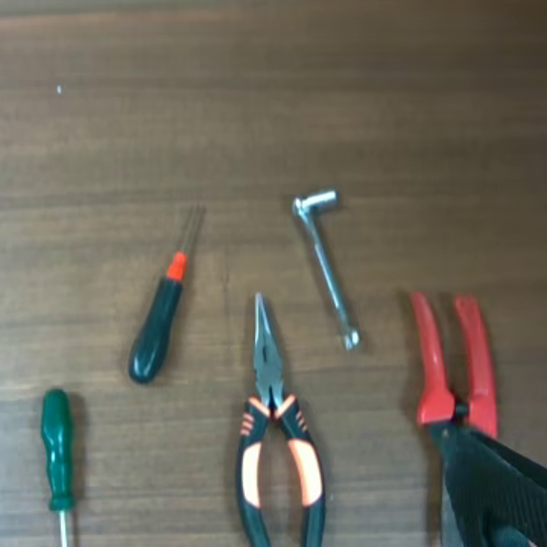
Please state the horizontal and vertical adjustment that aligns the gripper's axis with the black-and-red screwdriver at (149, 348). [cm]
4 centimetres left / 11 centimetres down.
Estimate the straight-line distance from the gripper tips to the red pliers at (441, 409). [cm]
28 centimetres.
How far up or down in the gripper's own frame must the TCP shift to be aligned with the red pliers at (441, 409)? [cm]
14 centimetres down.
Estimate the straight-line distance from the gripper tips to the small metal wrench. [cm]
32 centimetres.
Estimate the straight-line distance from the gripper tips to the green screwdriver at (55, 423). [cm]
24 centimetres.
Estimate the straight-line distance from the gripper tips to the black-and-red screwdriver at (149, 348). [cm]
24 centimetres.
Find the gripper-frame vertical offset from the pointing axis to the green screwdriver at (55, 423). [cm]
14 centimetres down.
